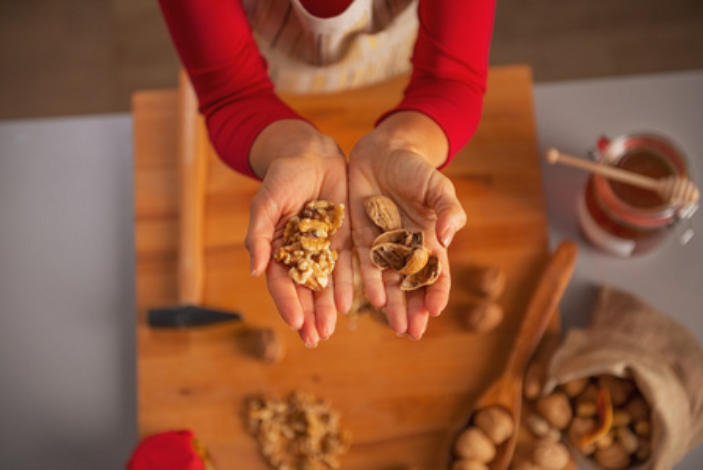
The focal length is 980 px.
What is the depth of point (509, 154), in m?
1.017
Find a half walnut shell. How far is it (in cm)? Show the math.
Pixel: (400, 257)
Edges: (371, 254), (426, 260)
Span in pixels = √((426 − 371)² + (260 − 254)²) = 55 px
Physical span ≈ 4.3 cm
Distance from the camera = focal length × physical span / span in pixels = 980 × 4.3 / 55 = 76.6 cm
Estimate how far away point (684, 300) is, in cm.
99.8
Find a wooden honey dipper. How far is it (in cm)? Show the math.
Pixel: (628, 177)
Edges: (547, 154), (699, 196)
Span in pixels = √((699 − 547)² + (196 − 154)²) = 158 px
Physical span ≈ 14.8 cm
Distance from the camera = focal length × physical span / span in pixels = 980 × 14.8 / 158 = 91.8 cm
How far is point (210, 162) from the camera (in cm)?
103.2
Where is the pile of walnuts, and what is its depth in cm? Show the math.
Pixel: (312, 243)
Edges: (301, 282), (323, 201)
Span in pixels = √((323 − 301)² + (282 − 201)²) = 84 px
Physical span ≈ 6.7 cm
Distance from the camera = focal length × physical span / span in pixels = 980 × 6.7 / 84 = 78.2 cm
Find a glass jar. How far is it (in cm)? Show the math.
Pixel: (631, 204)
Edges: (611, 253), (656, 135)
Span in pixels = √((656 − 611)² + (253 − 135)²) = 126 px
Physical span ≈ 12.4 cm
Distance from the camera = focal length × physical span / span in pixels = 980 × 12.4 / 126 = 96.4 cm
